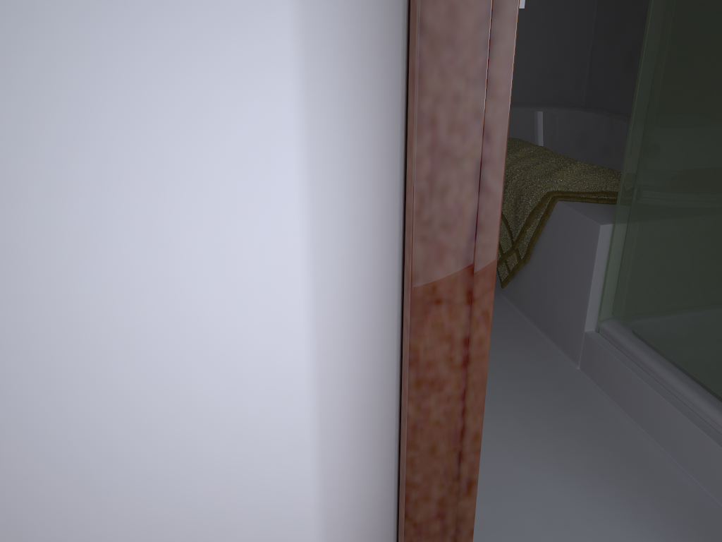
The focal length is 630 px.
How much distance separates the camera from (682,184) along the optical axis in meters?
1.45

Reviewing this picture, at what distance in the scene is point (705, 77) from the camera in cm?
135

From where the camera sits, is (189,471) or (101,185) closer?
(101,185)

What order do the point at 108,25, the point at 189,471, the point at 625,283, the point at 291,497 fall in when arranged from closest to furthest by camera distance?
the point at 108,25 < the point at 189,471 < the point at 291,497 < the point at 625,283

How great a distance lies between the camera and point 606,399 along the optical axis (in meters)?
1.72

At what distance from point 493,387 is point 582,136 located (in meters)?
1.84

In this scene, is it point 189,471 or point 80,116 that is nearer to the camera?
point 80,116

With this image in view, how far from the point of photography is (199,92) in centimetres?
48

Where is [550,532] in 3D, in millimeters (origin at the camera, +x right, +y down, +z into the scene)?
(392, 541, 1294)

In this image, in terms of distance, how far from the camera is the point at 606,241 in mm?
1703

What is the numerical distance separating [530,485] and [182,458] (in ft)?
3.39

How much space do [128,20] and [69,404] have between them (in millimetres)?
328

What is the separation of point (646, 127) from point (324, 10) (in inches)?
51.6

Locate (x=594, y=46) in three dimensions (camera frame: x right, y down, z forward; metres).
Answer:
(1.24, -1.19, 3.32)

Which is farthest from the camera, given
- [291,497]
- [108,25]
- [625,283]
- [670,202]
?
[625,283]

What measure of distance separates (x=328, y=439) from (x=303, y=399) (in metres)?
0.06

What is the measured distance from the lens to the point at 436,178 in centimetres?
50

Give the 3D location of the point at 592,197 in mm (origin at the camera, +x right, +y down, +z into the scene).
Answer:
(690, -217, 1863)

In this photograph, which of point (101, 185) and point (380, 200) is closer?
point (101, 185)

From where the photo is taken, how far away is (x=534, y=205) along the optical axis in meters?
1.95

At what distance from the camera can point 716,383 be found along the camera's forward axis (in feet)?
4.64

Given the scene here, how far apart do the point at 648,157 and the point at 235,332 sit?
134 centimetres

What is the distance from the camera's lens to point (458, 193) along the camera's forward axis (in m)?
0.51
